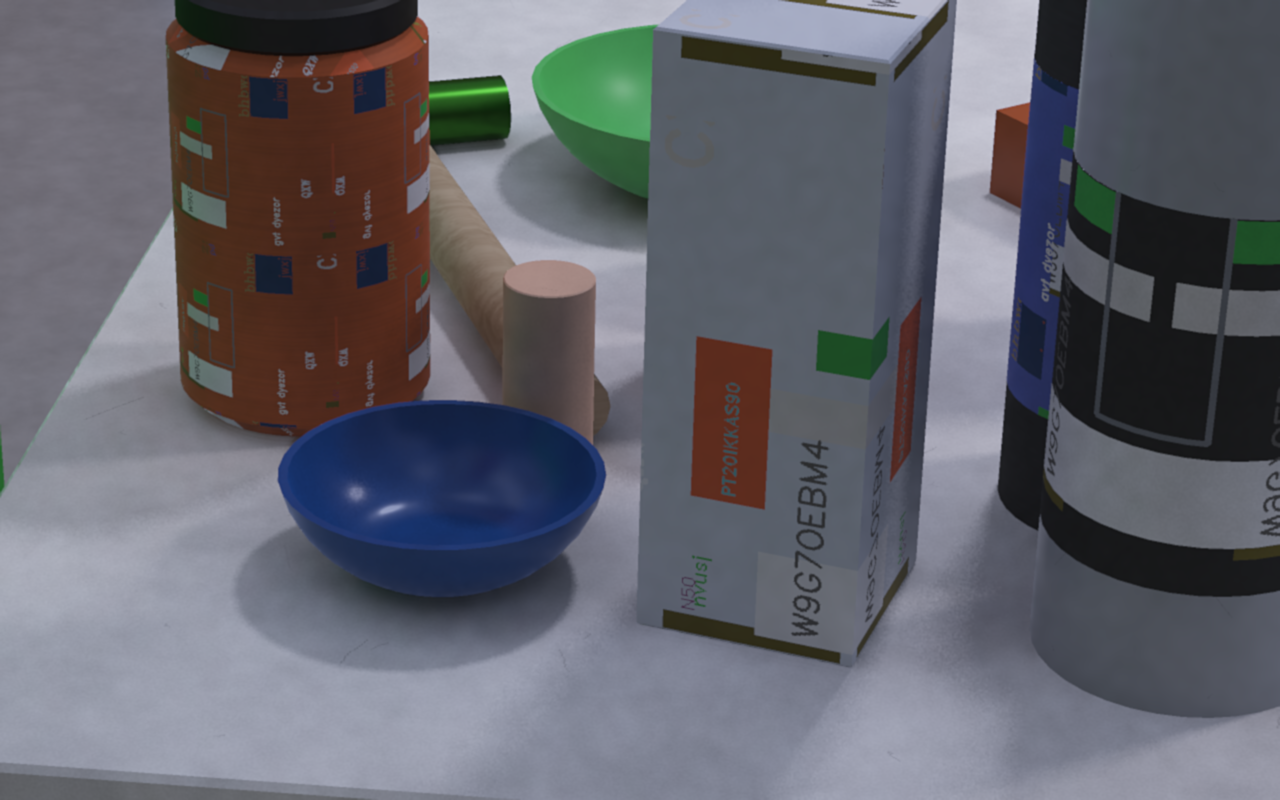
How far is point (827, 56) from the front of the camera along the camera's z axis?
0.834m

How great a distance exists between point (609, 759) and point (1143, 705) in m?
0.157

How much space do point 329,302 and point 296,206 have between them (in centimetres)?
3.6

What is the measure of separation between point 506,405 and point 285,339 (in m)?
0.078

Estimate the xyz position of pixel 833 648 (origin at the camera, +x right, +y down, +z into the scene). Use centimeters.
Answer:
(5.7, 7.3, 91.0)

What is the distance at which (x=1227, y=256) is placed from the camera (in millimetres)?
829

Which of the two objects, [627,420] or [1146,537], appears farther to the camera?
[627,420]

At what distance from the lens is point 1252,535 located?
2.842 feet

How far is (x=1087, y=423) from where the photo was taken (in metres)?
0.873

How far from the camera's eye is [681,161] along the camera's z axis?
86.2 centimetres

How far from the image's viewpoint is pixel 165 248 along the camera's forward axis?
118.0 cm

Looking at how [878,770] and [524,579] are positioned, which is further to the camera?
[524,579]

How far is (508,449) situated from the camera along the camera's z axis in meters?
0.990

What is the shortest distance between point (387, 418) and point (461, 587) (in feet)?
0.289

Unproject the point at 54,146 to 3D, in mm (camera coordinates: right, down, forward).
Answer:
(-650, -281, 3432)

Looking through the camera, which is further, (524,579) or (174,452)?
(174,452)

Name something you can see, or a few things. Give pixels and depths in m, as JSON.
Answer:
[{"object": "bowl", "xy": [441, 493], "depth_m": 0.989}]

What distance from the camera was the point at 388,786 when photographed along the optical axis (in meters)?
0.848
